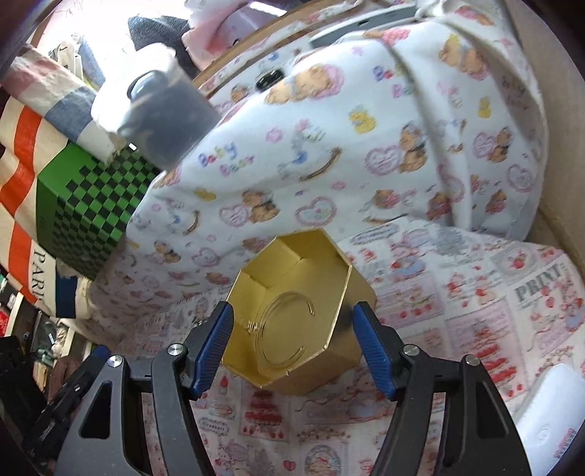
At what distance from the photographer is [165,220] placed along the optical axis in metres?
0.194

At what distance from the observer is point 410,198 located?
0.170 meters

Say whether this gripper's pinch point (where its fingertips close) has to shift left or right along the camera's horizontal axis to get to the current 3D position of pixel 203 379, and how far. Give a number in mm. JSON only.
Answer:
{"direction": "left", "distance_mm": 33}

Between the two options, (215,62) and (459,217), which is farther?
(215,62)

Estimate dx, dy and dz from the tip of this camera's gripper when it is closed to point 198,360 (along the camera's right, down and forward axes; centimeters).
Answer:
(-3.5, 0.4, -6.1)

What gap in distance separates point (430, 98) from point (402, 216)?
4.44 inches

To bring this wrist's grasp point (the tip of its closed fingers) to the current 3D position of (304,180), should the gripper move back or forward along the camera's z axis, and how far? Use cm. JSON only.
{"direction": "forward", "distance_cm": 3.2}

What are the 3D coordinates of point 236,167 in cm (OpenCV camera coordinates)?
(-4.0, -5.6, 14.8)

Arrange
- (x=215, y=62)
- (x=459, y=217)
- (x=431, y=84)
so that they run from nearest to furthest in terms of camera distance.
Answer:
1. (x=431, y=84)
2. (x=459, y=217)
3. (x=215, y=62)

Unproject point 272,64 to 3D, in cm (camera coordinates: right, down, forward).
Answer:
(-2.0, -18.0, 16.7)

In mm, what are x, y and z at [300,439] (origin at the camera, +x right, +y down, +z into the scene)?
(6, 136, 115)

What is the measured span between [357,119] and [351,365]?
15.6 cm

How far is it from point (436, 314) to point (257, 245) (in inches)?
6.76

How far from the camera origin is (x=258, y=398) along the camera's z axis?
0.512 ft

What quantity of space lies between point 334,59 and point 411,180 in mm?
108

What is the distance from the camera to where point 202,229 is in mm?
205

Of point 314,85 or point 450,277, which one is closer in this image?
point 314,85

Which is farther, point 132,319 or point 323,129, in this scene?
point 132,319

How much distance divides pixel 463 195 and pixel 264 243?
0.184m

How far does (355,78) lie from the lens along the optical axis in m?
0.101

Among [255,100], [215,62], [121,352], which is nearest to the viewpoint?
[255,100]

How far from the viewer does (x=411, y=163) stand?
0.144 meters

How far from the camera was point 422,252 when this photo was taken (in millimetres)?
158

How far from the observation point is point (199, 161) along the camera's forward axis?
0.145 m

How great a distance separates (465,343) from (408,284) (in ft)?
0.209

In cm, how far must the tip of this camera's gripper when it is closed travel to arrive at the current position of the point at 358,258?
8.6

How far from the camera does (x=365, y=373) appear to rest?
0.123 meters
